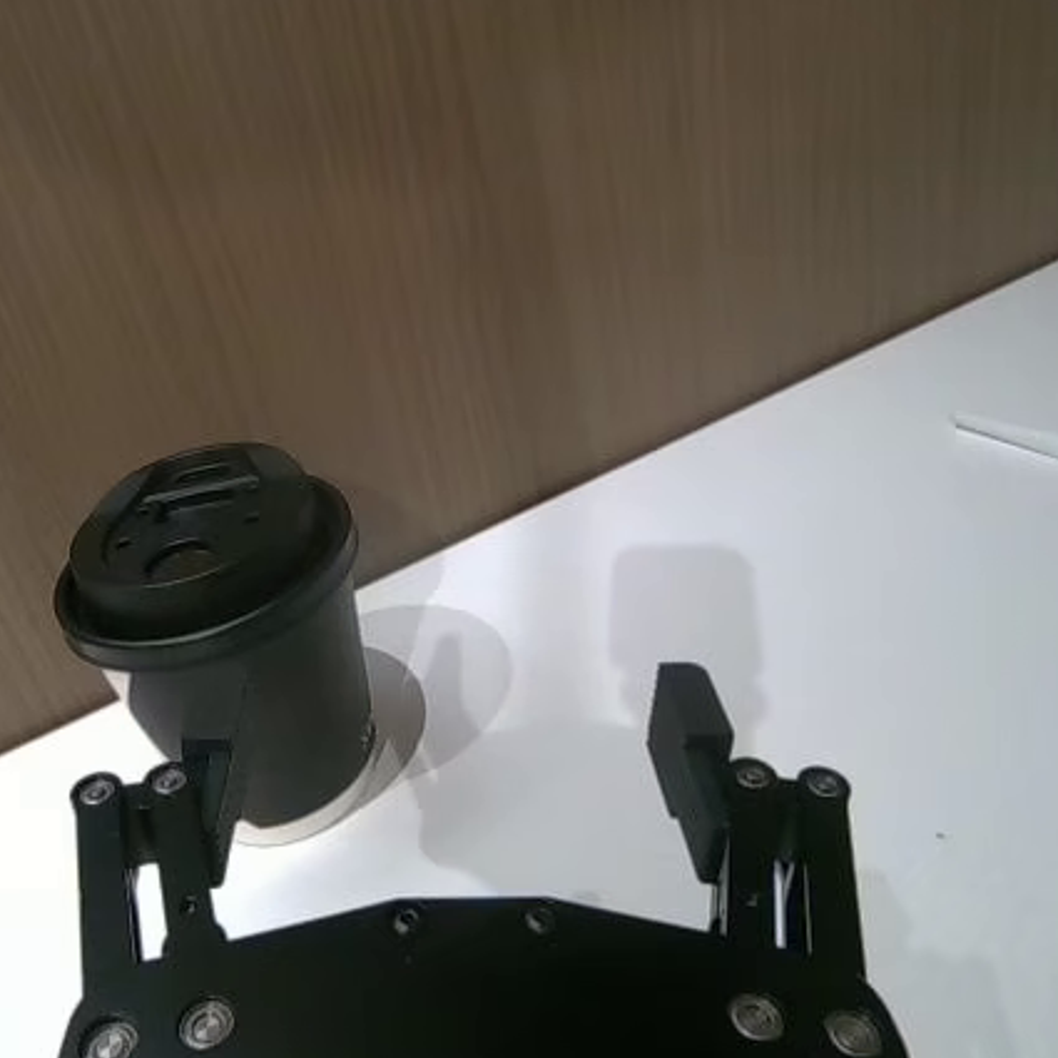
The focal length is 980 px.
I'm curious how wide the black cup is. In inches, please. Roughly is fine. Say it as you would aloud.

Four inches.

